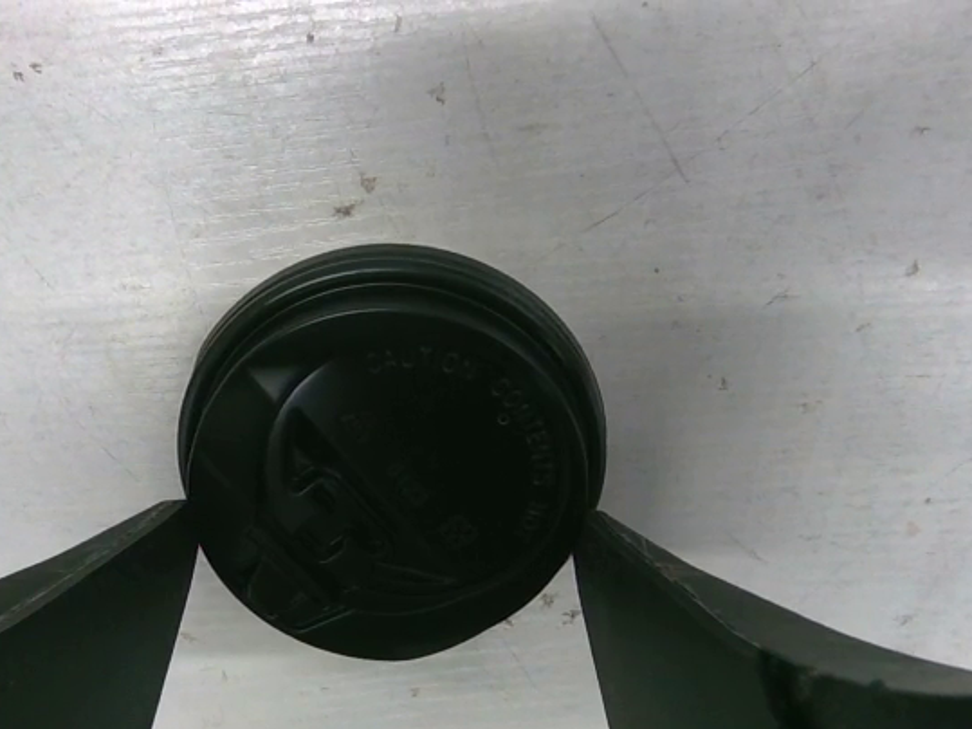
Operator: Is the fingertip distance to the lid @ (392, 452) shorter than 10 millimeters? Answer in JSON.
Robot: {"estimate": false}
